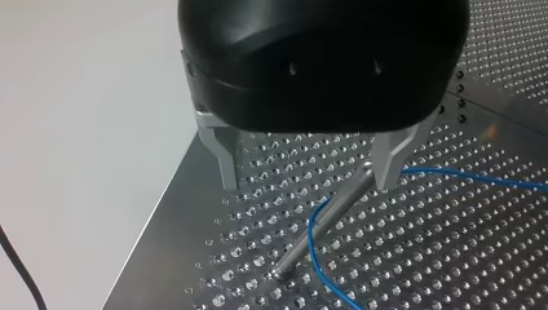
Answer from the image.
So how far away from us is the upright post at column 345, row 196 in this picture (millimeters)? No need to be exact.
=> 214 millimetres
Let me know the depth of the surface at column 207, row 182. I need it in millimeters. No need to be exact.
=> 343 millimetres
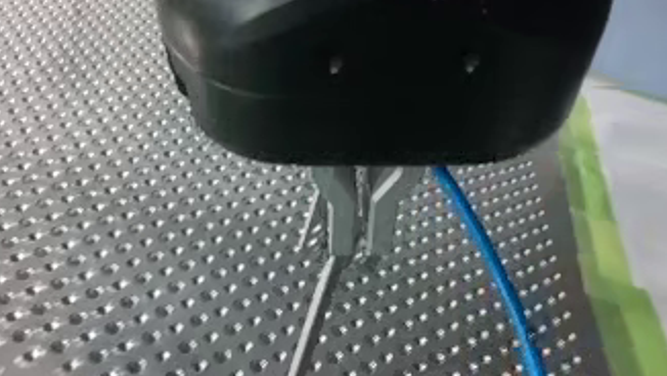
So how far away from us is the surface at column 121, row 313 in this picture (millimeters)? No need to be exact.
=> 335 millimetres
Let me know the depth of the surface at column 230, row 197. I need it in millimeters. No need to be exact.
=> 443 millimetres
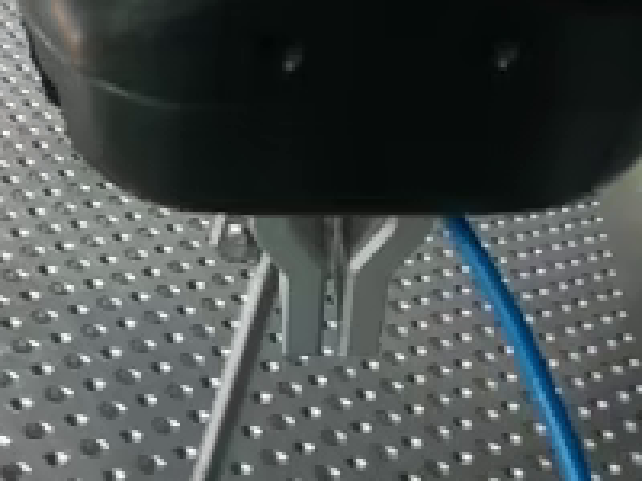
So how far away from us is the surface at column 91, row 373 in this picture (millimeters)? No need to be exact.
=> 352 millimetres
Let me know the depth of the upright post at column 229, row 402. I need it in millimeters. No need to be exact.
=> 277 millimetres
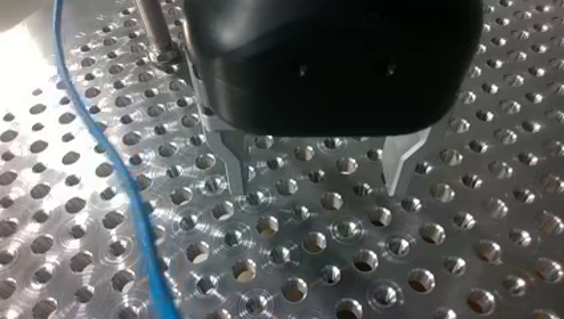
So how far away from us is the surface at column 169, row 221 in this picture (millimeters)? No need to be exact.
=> 166 millimetres
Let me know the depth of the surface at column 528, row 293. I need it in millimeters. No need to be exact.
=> 139 millimetres
